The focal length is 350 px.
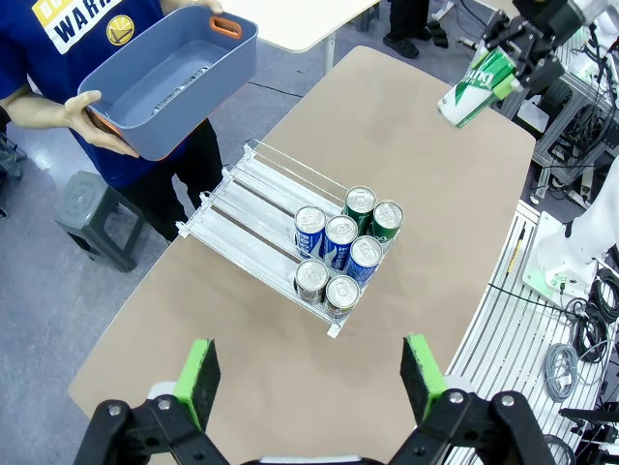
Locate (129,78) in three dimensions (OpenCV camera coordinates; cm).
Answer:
(-32.2, -27.6, 51.5)

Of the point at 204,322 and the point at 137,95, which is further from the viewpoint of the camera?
the point at 204,322

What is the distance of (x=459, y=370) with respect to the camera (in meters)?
0.716

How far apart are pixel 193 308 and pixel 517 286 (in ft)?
2.580

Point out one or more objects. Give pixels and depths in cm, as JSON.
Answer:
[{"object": "table", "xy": [426, 145], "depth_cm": 79.2}, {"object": "blue-grey tub", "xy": [185, 108], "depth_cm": 47.9}, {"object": "green can", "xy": [473, 86], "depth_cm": 40.3}, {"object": "dispenser", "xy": [243, 207], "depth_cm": 71.3}]

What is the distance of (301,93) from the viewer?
2088 millimetres

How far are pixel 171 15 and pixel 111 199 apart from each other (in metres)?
1.052

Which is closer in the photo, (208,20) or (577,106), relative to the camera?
(208,20)

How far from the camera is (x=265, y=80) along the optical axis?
6.963 feet

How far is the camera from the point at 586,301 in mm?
748

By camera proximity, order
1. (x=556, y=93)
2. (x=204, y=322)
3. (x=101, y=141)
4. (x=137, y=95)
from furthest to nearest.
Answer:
(x=556, y=93) > (x=204, y=322) > (x=137, y=95) > (x=101, y=141)

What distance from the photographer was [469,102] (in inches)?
16.42

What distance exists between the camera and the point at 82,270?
1.559 metres

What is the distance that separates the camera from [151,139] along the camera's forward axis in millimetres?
464

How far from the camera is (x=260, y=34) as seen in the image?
968 mm

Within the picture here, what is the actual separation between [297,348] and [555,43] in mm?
635

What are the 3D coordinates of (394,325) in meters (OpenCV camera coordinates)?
(0.156, 0.169, 0.631)

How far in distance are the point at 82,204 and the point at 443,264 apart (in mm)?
1371
